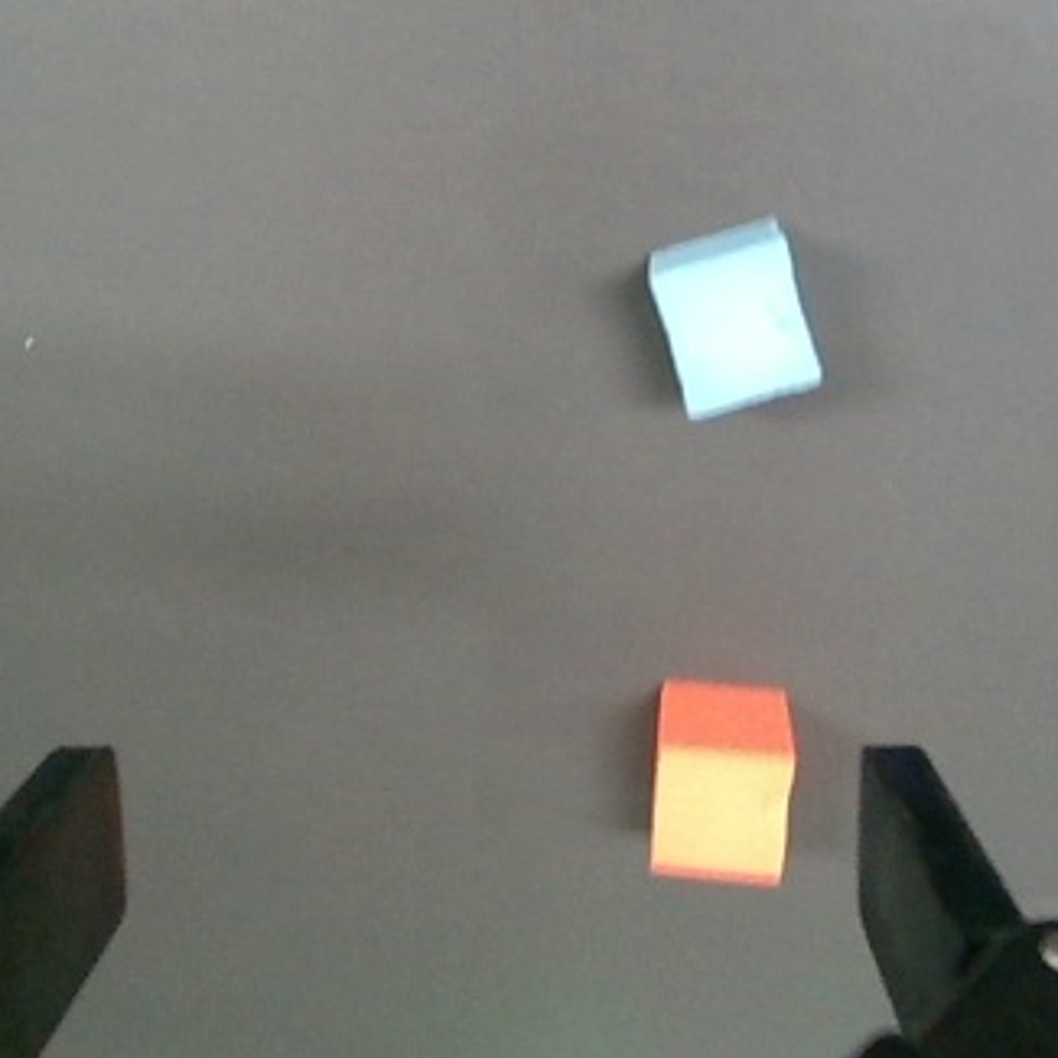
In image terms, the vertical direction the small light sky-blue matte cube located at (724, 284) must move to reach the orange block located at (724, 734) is down.
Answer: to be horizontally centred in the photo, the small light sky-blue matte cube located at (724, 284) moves left.
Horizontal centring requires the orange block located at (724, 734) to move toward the left.
